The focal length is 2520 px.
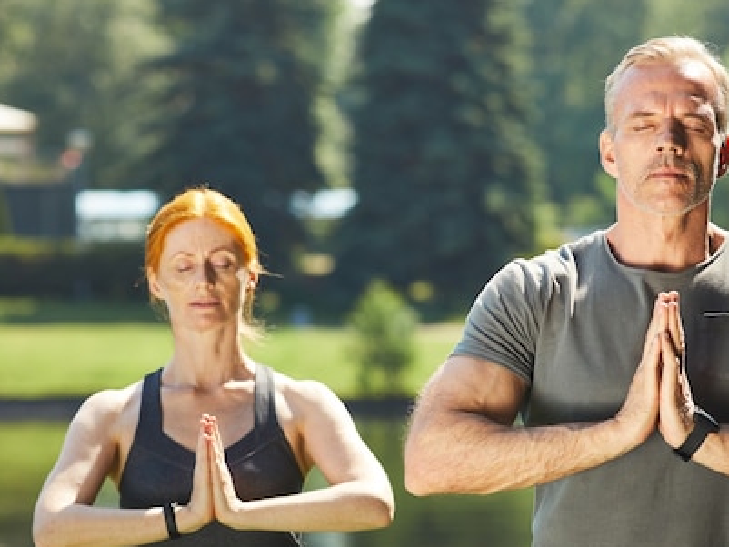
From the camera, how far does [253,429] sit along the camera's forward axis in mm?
4840

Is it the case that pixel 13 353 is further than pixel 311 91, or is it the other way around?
pixel 311 91

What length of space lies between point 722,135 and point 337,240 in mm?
54555

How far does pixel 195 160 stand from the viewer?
5916 cm

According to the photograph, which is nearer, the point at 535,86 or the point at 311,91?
the point at 311,91

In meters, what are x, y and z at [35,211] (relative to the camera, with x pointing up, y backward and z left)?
(1.52, -62.58, 8.11)

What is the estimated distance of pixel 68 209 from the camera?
6246cm

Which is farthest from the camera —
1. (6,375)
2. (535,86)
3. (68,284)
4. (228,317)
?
(535,86)

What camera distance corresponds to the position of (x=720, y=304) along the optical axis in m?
4.14

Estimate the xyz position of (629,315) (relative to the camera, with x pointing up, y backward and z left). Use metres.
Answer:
(-0.07, -4.11, -0.43)

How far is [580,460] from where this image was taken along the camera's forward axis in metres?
3.99

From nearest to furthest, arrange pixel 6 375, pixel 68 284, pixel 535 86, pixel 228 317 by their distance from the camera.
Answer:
pixel 228 317, pixel 6 375, pixel 68 284, pixel 535 86

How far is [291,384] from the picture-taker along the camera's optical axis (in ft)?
16.1

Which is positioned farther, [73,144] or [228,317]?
[73,144]

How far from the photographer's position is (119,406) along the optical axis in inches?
191

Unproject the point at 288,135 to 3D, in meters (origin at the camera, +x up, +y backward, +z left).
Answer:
(3.29, -60.29, 1.82)

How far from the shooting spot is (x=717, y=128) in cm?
425

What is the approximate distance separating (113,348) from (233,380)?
44021 millimetres

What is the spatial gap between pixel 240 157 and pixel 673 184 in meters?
55.3

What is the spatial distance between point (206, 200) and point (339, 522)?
0.71 meters

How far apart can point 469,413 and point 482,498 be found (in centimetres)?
3107

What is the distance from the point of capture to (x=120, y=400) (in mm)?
4861

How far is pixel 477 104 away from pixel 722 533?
182 feet
